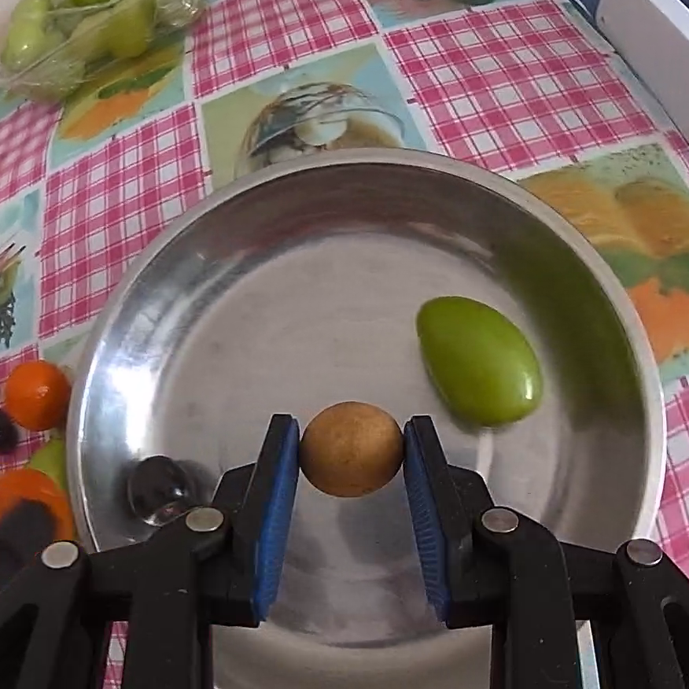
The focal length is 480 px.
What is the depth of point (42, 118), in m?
0.323
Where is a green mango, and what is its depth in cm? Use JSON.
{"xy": [483, 366], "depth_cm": 15.9}
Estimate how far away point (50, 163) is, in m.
0.291
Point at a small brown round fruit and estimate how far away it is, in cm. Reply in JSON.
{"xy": [351, 443], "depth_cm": 11.3}
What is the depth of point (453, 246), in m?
0.204
